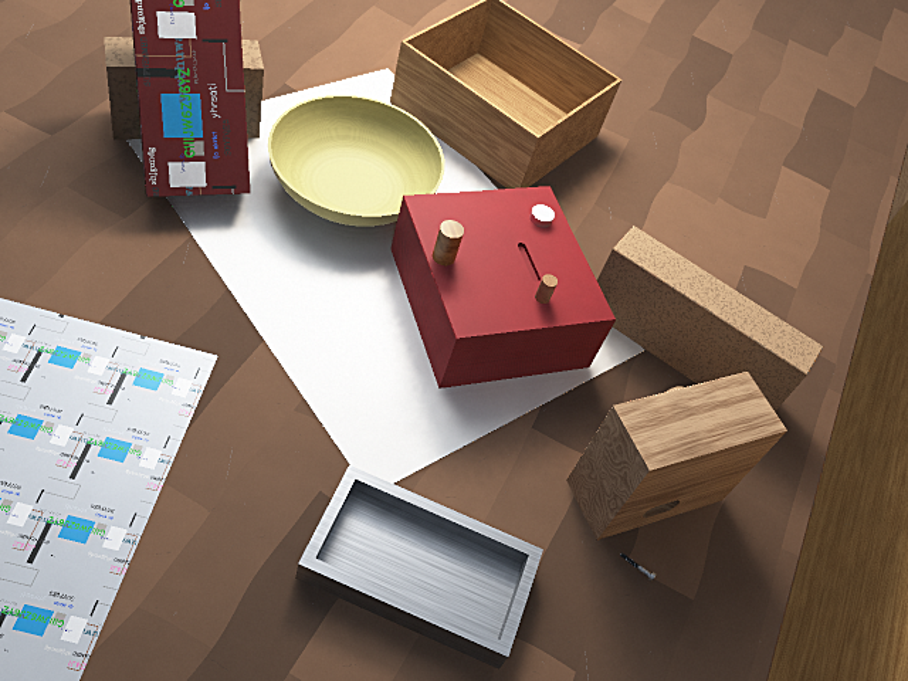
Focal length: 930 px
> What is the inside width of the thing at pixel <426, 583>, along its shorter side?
7.0cm
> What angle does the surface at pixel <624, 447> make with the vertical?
0°
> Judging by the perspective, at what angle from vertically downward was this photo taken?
39°
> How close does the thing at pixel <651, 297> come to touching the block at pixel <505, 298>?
2.1cm
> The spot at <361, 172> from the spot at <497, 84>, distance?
23.3cm
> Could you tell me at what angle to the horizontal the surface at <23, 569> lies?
0°
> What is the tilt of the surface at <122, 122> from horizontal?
90°
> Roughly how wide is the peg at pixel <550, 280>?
1.3cm
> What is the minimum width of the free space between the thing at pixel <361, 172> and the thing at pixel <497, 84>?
4.5cm
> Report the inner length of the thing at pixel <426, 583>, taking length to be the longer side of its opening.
14.0cm
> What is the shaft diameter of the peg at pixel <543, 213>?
2.1cm
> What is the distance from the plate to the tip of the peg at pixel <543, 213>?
0.8cm
